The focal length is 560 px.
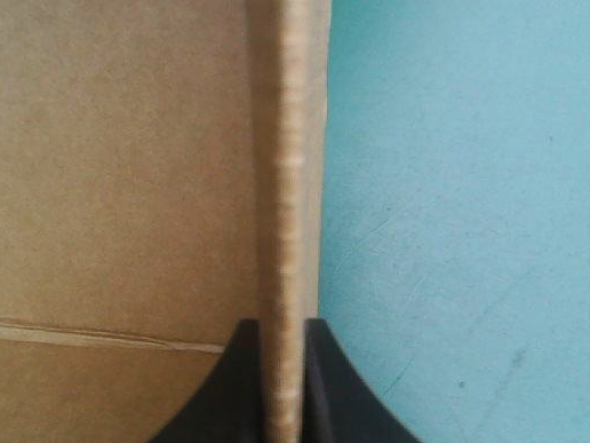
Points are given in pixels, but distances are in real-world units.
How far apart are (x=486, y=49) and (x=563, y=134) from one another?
0.079 meters

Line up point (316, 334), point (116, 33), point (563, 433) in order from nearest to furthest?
1. point (316, 334)
2. point (116, 33)
3. point (563, 433)

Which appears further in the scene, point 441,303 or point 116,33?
point 441,303

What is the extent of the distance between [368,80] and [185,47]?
26.2cm

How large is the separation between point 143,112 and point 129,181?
0.022 m

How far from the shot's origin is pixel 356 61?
16.11 inches

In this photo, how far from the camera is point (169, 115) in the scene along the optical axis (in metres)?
0.168

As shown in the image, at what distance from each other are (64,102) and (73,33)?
0.020m

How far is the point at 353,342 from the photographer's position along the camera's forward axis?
36.0 cm

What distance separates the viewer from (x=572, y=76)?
1.307ft

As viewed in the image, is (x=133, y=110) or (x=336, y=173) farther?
(x=336, y=173)

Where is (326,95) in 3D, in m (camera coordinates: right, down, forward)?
(0.022, -0.088, 0.395)

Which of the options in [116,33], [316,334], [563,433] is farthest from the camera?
[563,433]

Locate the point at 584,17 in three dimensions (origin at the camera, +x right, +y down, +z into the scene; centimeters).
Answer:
(20.6, -14.5, 41.0)

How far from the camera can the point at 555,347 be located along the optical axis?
0.354 meters

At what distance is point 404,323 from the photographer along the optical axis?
361mm

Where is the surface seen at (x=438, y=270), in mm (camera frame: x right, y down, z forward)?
(92, 32, 369)

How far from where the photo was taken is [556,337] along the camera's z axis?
0.355 metres

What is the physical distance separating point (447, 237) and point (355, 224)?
0.060 metres

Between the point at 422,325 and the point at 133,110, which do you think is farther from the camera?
the point at 422,325

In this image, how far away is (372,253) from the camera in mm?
374

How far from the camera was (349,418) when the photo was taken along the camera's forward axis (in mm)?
82

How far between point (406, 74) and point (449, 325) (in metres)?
0.176
